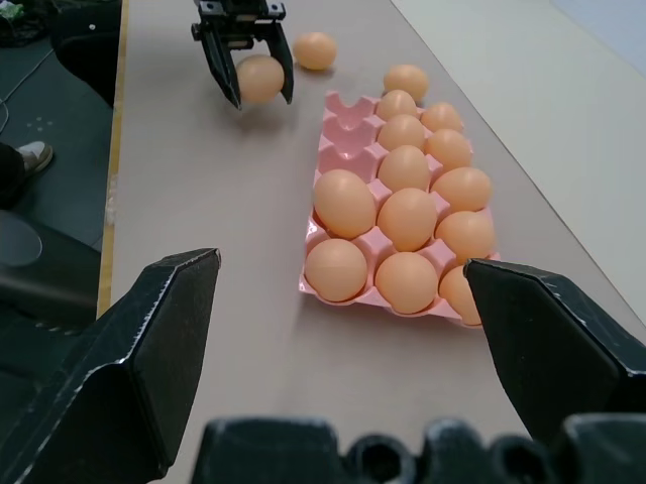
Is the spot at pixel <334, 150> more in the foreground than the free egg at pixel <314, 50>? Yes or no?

yes

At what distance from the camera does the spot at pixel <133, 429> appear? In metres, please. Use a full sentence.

The estimated depth of the spot at pixel <133, 429> from the camera is 0.061 m.

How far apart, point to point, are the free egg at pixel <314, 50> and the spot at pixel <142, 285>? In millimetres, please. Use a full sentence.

The straight-line distance between the free egg at pixel <314, 50> and the spot at pixel <142, 285> is 419 mm.

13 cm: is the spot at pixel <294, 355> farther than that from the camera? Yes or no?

yes

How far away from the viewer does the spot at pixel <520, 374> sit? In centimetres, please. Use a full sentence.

Measured from the camera, the spot at pixel <520, 374> is 8.0 cm away.

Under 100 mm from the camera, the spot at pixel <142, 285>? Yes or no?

yes

